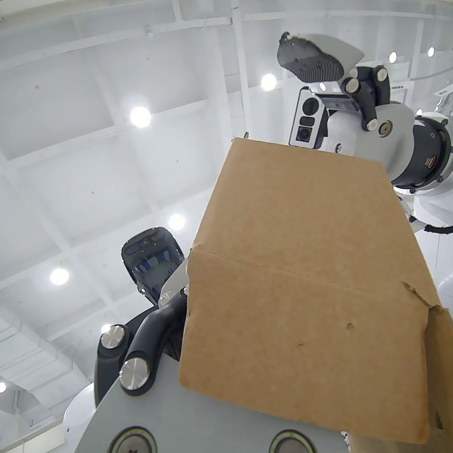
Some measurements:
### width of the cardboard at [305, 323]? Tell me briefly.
6.9cm, roughly.

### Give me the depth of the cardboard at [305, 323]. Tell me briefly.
Looks like 5.7cm.

